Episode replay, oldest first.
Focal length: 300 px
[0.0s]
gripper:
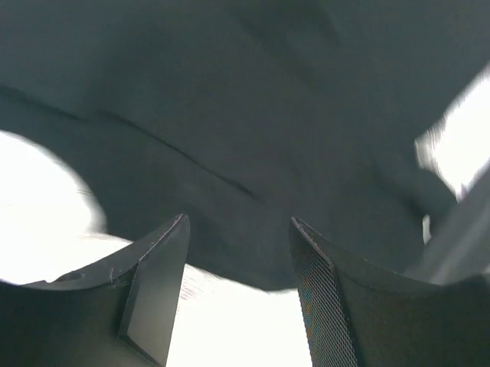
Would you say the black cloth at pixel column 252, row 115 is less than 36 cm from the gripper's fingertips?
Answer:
yep
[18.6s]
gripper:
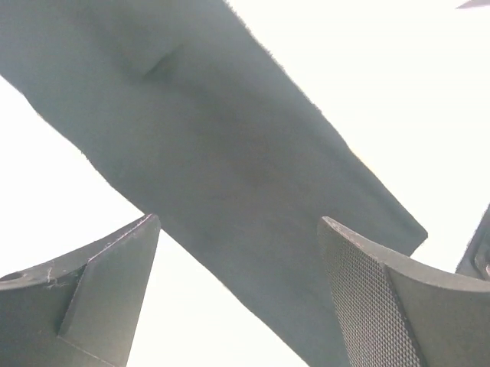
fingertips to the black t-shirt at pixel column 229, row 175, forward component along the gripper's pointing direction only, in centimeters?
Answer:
12.6 cm
